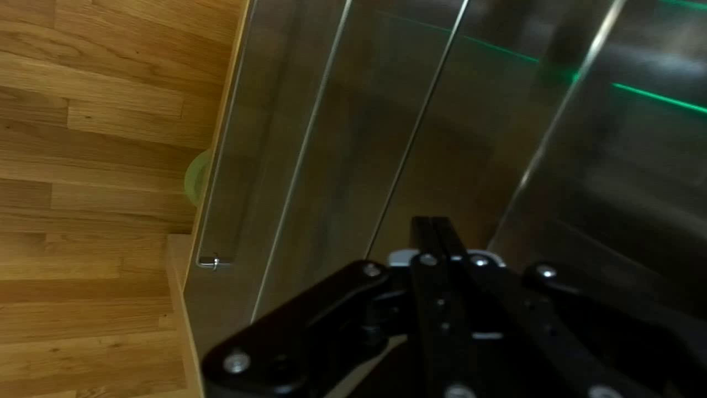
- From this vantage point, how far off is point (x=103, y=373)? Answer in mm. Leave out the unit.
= 1032
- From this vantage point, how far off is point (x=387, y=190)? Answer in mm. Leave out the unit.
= 281
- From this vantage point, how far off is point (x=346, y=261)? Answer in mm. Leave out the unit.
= 317
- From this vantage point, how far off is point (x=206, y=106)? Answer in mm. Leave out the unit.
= 853
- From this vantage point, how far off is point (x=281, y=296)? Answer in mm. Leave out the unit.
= 408
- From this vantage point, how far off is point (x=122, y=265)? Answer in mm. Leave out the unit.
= 923
